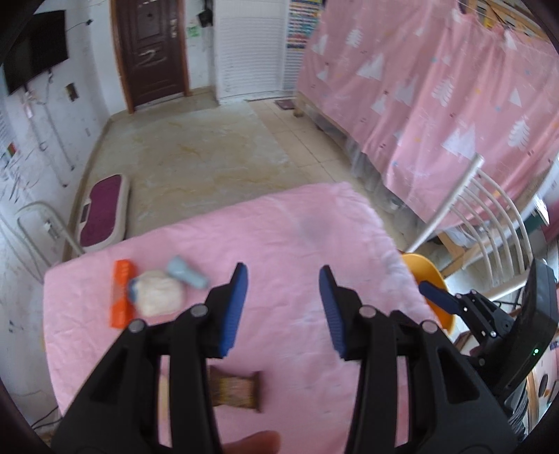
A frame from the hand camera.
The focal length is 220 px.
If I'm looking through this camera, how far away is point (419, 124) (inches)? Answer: About 37.4 in from the camera.
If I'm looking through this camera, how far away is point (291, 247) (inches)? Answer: About 10.7 in from the camera.
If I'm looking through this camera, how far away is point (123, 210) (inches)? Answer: About 42.7 in from the camera.
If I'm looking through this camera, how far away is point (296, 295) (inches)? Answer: About 9.3 in from the camera.
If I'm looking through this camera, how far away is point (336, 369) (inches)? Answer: About 7.2 in from the camera.
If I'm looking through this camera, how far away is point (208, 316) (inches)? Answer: About 2.9 in from the camera.
